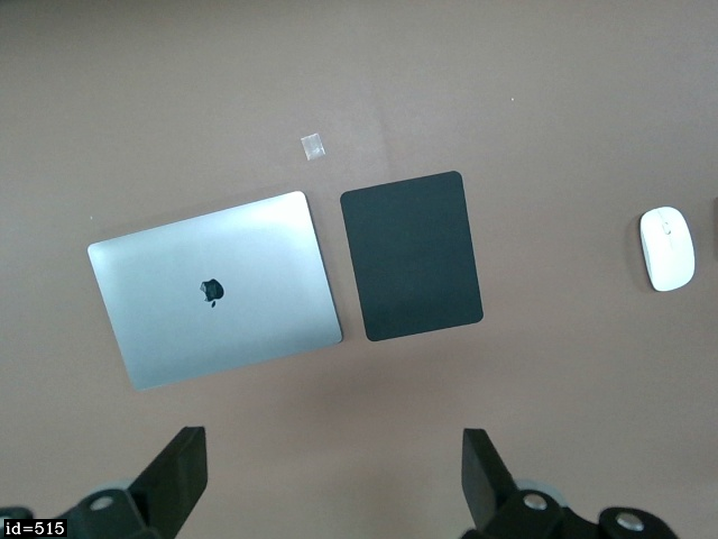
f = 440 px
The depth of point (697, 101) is fifty-six centimetres.
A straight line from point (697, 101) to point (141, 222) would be seventy-five centimetres long.
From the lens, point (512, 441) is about sixty-two centimetres away.
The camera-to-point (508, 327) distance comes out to sixty centimetres.
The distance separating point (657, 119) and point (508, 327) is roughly thirty-three centimetres.
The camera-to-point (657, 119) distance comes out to fifty-six centimetres.
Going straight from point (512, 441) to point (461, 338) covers seventeen centimetres.
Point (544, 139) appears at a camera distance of fifty-seven centimetres.
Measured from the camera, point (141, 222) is fifty-eight centimetres away.
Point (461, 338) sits sixty centimetres from the camera.
